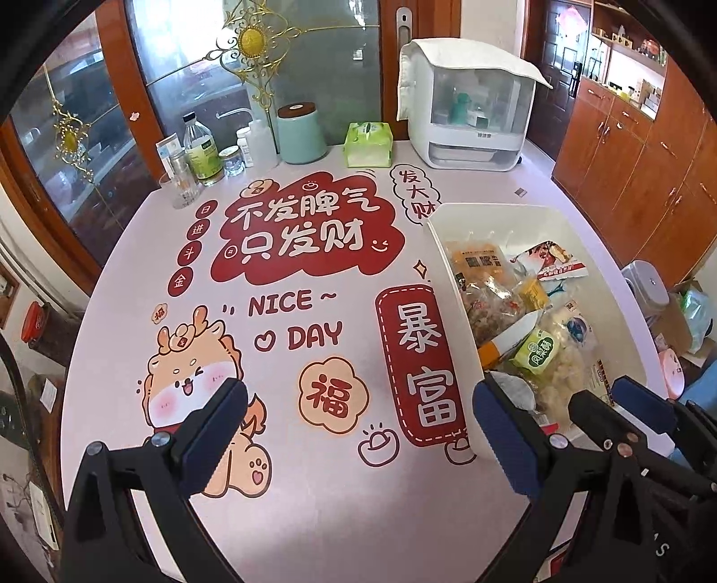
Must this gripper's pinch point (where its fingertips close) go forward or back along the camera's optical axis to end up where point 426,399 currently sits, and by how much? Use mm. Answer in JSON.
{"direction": "forward", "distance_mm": 160}

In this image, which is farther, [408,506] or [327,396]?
[327,396]

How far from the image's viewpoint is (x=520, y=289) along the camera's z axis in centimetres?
30.5

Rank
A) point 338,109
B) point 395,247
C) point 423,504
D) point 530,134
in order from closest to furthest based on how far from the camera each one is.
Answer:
point 423,504, point 395,247, point 338,109, point 530,134

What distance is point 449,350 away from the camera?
1.021 feet

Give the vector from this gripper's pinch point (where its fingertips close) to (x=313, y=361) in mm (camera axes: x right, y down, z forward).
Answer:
(-51, 34, 193)

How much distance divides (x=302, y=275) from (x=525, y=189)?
0.523 meters

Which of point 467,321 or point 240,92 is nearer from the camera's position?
point 467,321

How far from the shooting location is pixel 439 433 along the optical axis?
269 mm

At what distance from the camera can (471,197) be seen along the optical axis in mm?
484

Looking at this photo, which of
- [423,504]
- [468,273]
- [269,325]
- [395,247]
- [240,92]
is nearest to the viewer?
[423,504]

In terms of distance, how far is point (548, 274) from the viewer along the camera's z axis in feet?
0.958

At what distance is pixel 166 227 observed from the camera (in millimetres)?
502

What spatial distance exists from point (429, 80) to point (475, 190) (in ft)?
0.796

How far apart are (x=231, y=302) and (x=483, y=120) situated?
0.582 metres

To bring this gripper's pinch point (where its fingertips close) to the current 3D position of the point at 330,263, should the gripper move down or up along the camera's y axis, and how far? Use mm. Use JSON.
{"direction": "up", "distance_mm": 96}

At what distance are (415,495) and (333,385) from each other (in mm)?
157

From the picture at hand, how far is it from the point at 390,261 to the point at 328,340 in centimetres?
15.1

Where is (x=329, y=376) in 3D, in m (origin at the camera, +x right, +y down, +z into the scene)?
(-0.032, 0.083, 0.313)

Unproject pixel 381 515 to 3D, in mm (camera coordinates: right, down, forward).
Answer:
(26, 219, 224)

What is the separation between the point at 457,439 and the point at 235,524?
0.892 feet

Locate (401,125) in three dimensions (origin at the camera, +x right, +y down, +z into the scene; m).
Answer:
(0.112, -0.449, 0.581)

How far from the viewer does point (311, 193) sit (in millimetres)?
508

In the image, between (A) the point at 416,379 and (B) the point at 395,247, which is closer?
(A) the point at 416,379

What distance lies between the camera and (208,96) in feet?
1.524

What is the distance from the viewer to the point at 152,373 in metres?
0.317

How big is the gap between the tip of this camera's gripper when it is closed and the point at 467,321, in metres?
0.153
